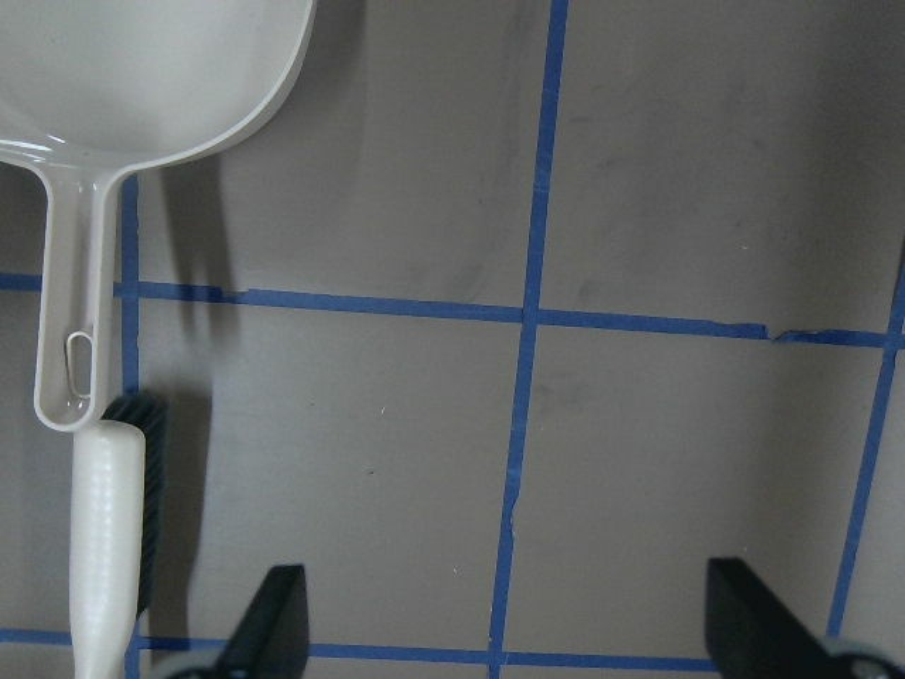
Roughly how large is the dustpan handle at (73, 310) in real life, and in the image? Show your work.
Real size ≈ 12.6 cm
Opposite edges: (66, 431), (82, 171)
Apparent size = √((82 − 66)² + (431 − 171)²) = 260 px
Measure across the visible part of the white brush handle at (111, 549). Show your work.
Real size ≈ 3.9 cm
Opposite edges: (71, 548), (140, 551)
Apparent size = √((140 − 71)² + (551 − 548)²) = 69 px
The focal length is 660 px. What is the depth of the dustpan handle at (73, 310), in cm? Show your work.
Distance = focal length × real size / apparent size = 660 × 12.6 / 260 = 32.0 cm
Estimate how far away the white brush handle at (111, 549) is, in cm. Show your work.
Distance = focal length × real size / apparent size = 660 × 3.9 / 69 = 37.3 cm
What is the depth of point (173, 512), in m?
0.413
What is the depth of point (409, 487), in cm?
41.8
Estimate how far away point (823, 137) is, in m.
0.392
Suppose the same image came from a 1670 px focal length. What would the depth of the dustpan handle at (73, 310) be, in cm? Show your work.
Distance = focal length × real size / apparent size = 1670 × 12.6 / 260 = 80.9 cm
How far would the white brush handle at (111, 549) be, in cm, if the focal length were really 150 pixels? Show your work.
Distance = focal length × real size / apparent size = 150 × 3.9 / 69 = 8.5 cm
